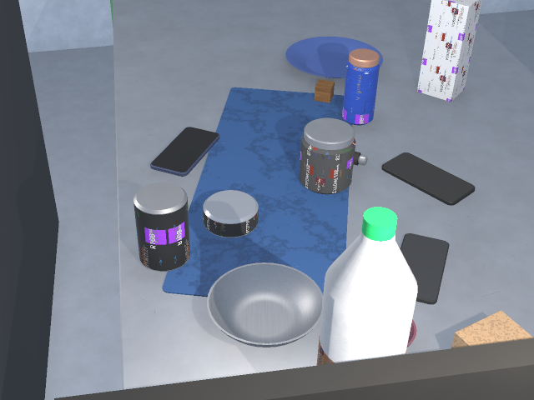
In this photo, of pixel 58,234 and the can at 230,213, the one closer to the camera is the can at 230,213.
The scene depth at the phone at 428,178 is 48.9 inches.
Measured from the camera, the jar at 327,156 is 45.6 inches away.
The z-distance from the camera to pixel 458,60 is 56.3 inches.
